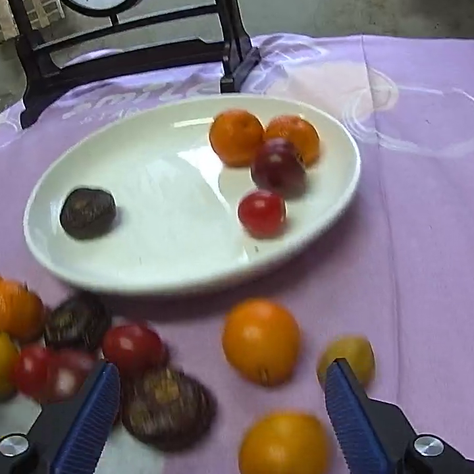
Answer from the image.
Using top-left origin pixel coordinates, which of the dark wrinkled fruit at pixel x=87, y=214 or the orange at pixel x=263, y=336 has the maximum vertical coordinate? the orange
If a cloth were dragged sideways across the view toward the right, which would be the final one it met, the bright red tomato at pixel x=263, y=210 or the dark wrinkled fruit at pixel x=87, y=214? the bright red tomato
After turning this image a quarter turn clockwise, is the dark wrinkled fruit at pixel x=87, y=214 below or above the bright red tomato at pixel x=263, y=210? above
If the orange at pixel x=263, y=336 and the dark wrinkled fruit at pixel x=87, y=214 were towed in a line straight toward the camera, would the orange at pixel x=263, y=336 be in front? yes
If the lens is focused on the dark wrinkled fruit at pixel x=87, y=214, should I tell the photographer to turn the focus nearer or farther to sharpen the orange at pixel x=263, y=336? nearer
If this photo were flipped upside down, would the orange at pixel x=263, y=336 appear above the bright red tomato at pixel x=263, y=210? yes
